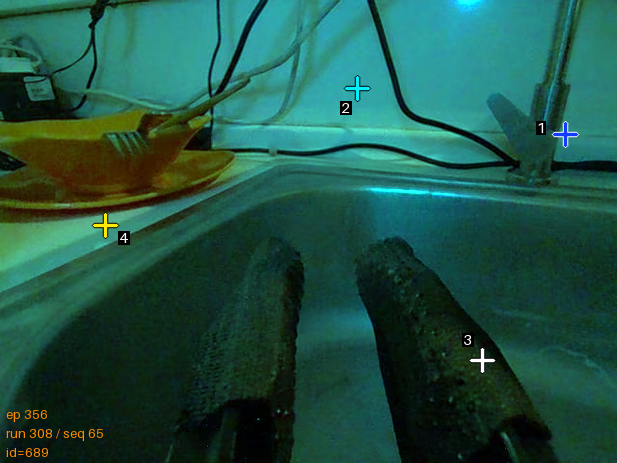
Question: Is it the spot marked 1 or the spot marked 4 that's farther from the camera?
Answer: the spot marked 1

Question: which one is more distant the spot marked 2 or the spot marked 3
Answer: the spot marked 2

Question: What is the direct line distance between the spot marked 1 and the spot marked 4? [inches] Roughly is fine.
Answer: 17 inches

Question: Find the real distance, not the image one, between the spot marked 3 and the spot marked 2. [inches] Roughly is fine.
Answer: 17 inches

